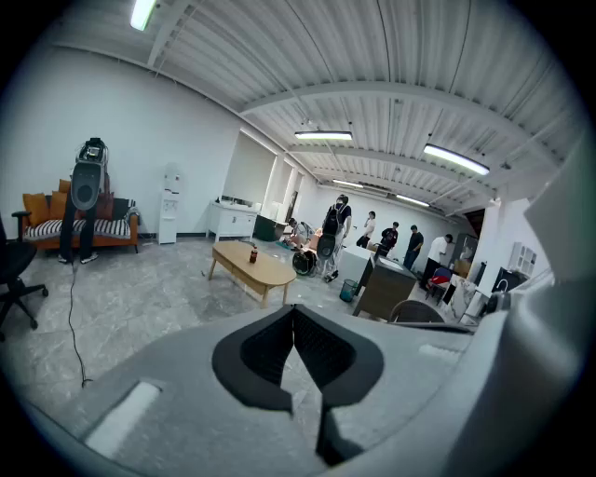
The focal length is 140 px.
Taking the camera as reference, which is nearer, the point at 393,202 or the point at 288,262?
the point at 288,262

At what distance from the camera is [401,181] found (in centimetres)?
371.5

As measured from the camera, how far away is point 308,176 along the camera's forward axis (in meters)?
5.835

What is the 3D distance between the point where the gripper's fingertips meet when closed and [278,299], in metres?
1.654

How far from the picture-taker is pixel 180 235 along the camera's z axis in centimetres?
234.2

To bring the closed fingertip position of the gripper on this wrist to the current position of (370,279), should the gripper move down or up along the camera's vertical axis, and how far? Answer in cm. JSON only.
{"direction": "down", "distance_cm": 40.3}

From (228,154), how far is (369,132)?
115.82 inches

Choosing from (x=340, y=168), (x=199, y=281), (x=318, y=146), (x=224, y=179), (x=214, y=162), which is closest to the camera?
(x=199, y=281)

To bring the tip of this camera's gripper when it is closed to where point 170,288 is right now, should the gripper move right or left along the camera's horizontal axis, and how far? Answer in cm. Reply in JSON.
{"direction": "left", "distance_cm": 127.4}

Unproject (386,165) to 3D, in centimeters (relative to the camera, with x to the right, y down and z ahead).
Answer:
(255.8, -196.2, 321.8)

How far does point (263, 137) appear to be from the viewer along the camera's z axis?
3.223 m

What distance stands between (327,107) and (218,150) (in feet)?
7.337

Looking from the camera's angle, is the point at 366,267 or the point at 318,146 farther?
the point at 318,146

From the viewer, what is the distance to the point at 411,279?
1.150 metres

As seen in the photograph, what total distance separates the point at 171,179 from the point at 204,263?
1.470 metres

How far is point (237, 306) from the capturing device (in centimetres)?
126.9

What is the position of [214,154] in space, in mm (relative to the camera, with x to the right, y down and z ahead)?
(-1599, -1668, 2388)

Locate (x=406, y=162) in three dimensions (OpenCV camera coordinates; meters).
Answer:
(2.488, -1.639, 2.409)

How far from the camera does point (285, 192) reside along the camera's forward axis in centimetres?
510.0

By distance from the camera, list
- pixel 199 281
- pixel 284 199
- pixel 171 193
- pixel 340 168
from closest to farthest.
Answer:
pixel 199 281, pixel 171 193, pixel 340 168, pixel 284 199

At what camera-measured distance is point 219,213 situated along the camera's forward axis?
2547mm

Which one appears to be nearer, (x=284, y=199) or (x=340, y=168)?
(x=340, y=168)

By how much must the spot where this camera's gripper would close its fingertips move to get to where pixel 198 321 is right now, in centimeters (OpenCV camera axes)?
(-79.5, 65.5, 82.0)

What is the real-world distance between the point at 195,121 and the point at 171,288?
2739mm

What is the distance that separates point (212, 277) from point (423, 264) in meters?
6.625

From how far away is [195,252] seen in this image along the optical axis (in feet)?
6.599

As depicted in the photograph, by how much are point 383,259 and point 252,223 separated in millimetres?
2792
